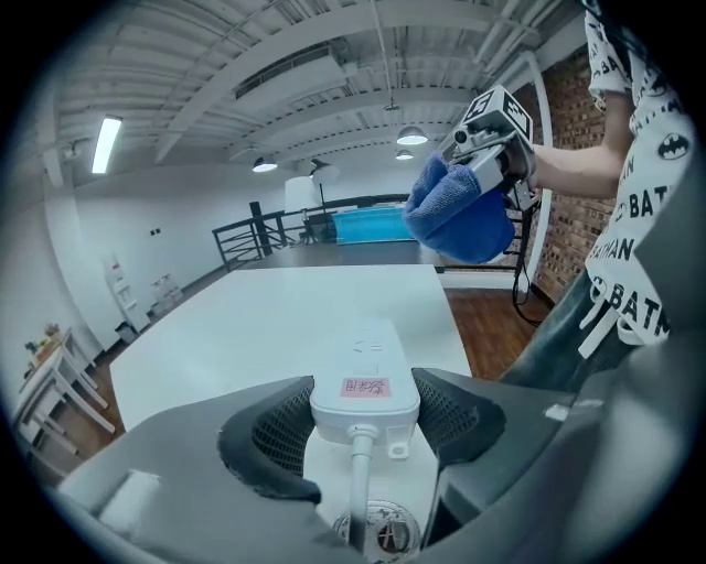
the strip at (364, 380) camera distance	0.08 metres
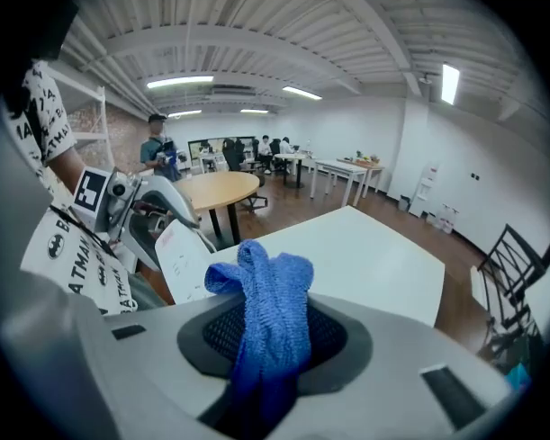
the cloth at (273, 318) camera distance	0.06 metres
